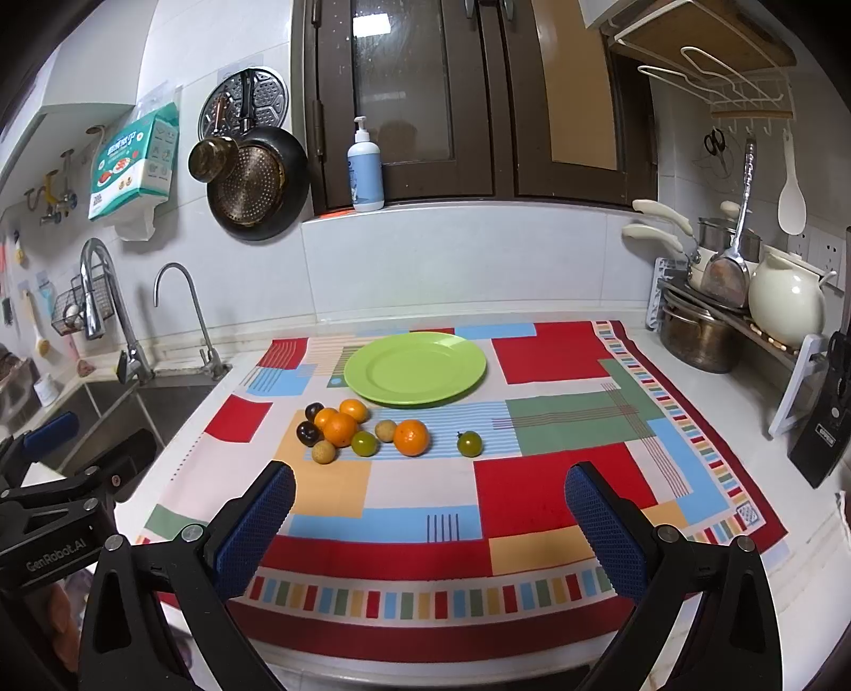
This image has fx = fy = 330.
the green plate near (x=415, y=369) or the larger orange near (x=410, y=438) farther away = the green plate
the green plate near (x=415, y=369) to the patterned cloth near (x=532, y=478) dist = 0.266 m
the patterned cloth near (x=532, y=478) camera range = 0.314 m
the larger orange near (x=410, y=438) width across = 0.039 m
